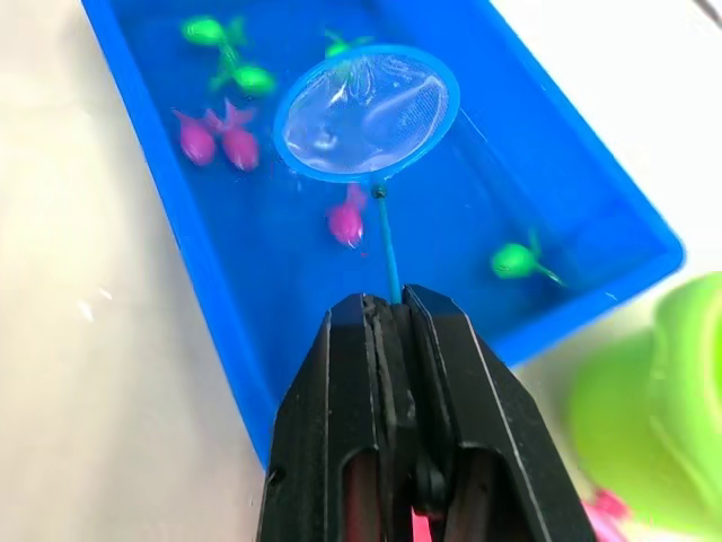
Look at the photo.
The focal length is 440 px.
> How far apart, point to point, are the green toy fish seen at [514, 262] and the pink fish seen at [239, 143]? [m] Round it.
Roughly 0.15 metres.
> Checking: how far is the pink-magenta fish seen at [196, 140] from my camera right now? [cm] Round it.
Depth: 22 centimetres.
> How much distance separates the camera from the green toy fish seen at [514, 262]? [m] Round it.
Roughly 0.23 metres.
